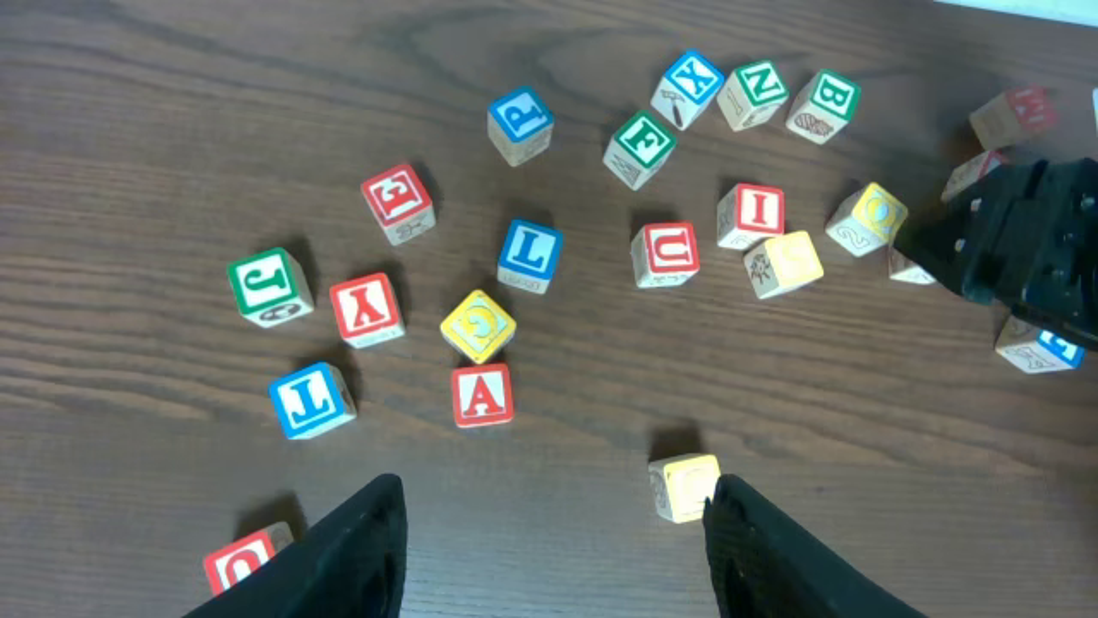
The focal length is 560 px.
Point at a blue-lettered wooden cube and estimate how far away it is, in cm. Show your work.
Pixel: (520, 117)
Opposite edges: (502, 98), (538, 152)
Apparent size = sqrt((538 - 502)^2 + (152 - 98)^2) = 65 px
Actual size ≈ 3.8 cm
Distance = focal length * actual size / apparent size = 560 * 3.8 / 65 = 32.7 cm
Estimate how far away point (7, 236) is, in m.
0.307
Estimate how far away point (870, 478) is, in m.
0.335
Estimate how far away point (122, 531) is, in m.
0.281
